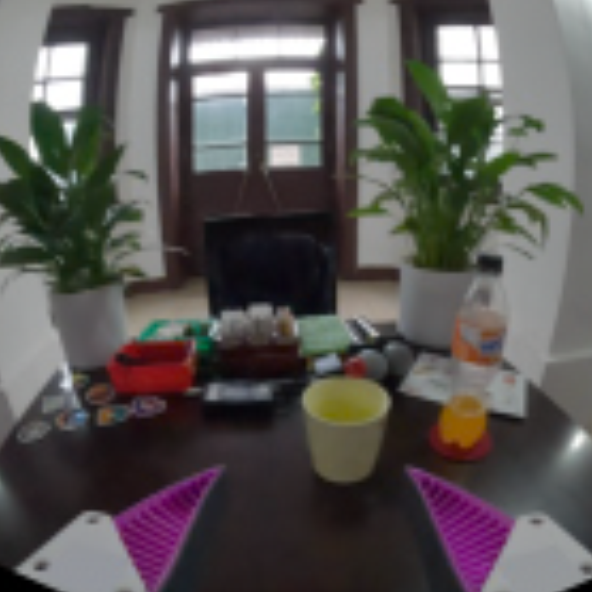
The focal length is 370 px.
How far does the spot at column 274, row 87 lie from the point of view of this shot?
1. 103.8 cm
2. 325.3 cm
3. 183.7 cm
2
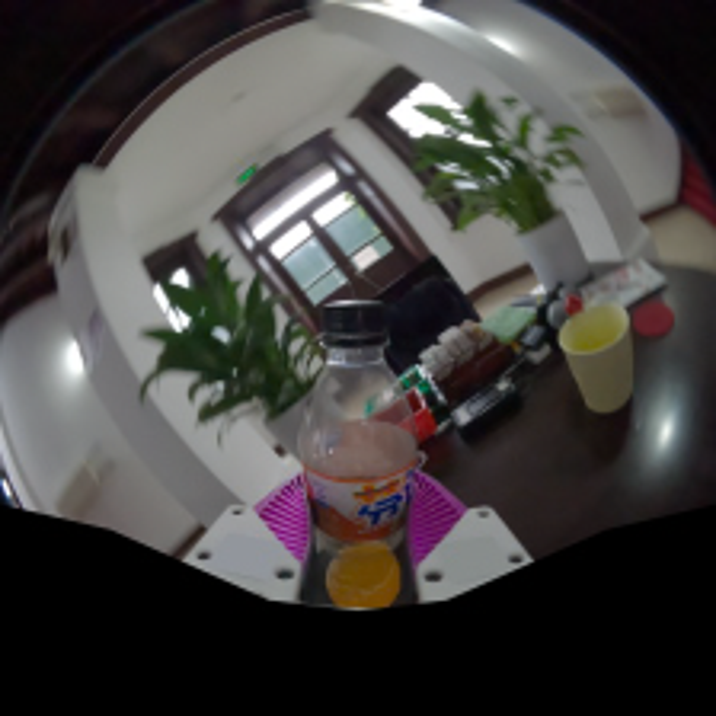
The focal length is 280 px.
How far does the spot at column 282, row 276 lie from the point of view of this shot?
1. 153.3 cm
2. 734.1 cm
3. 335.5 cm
3
